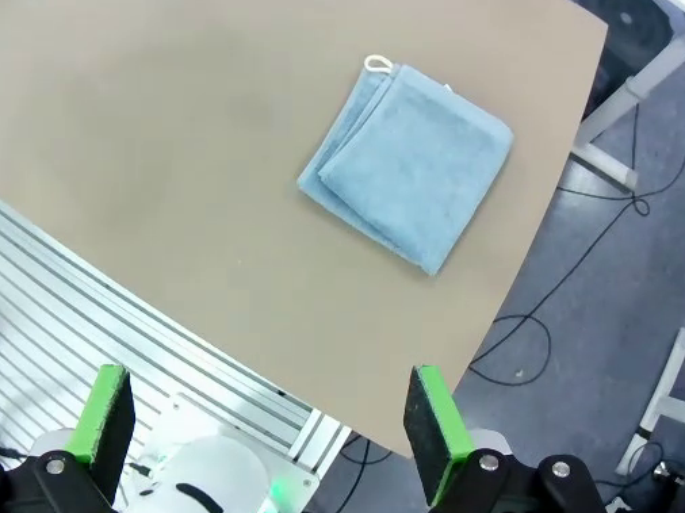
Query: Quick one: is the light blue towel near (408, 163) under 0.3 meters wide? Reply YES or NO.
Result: YES
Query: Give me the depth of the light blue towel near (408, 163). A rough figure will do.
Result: 50 centimeters.
